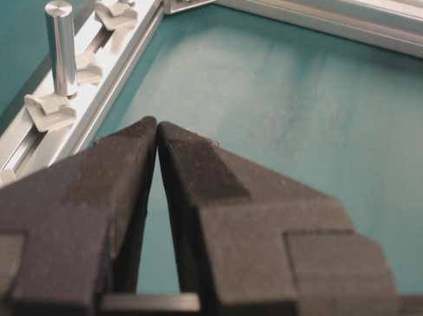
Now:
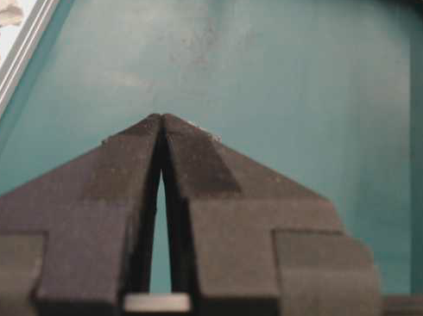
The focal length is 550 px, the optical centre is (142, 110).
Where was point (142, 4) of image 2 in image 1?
[221, 77]
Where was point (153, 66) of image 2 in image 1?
[231, 141]
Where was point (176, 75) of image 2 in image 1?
[256, 152]
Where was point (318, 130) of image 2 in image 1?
[414, 226]
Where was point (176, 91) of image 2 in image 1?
hidden
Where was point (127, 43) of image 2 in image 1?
[204, 115]
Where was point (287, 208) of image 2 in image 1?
on the gripper
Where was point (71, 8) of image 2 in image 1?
[146, 74]
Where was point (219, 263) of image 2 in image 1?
on the gripper
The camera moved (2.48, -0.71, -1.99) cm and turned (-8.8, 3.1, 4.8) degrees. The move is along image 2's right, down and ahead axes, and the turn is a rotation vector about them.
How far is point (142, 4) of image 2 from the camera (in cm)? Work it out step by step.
Match in image 1: (221, 77)
Lens distortion: small
With the camera's turn undone = (221, 77) rotated by (8.8, -3.1, -4.8) degrees = (186, -14)
Parallax in x = 186 - 142 = 44 px
Pixels from centre = 186 - 142 = 44 px
Depth = (focal length · move right - pixels from centre · move ahead) / parallax = (550 · 2.48 - 44 · (-1.99)) / 44 = (1364 - (-87.56)) / 44 = 1451.56 / 44 = 33.0 cm
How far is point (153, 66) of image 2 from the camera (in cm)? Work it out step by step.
Match in image 1: (231, 141)
Lens distortion: small
With the camera's turn undone = (231, 141) rotated by (8.8, -3.1, -4.8) degrees = (200, 50)
Parallax in x = 200 - 153 = 47 px
Pixels from centre = 200 - 142 = 58 px
Depth = (focal length · move right - pixels from centre · move ahead) / parallax = (550 · 2.48 - 58 · (-1.99)) / 47 = (1364 - (-115.42)) / 47 = 1479.42 / 47 = 31.5 cm
